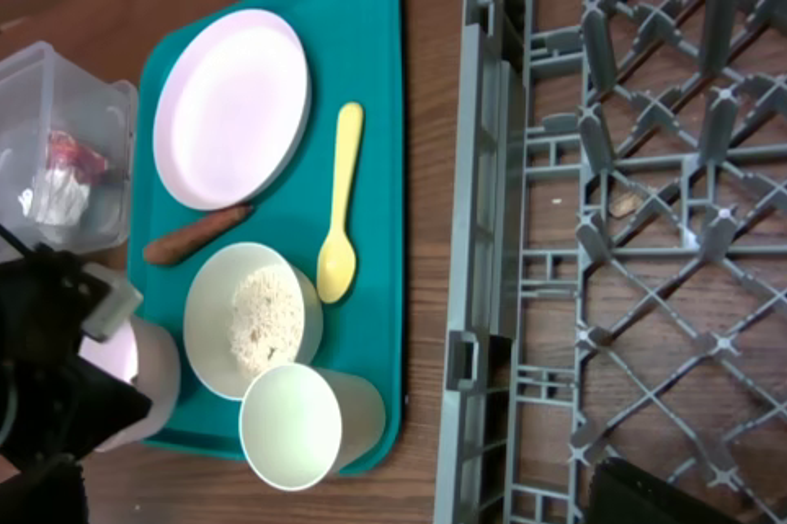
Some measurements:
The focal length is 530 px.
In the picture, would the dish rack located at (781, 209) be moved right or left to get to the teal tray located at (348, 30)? left
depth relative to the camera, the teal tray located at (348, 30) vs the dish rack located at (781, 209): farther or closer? farther
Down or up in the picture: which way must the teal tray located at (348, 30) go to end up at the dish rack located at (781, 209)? down
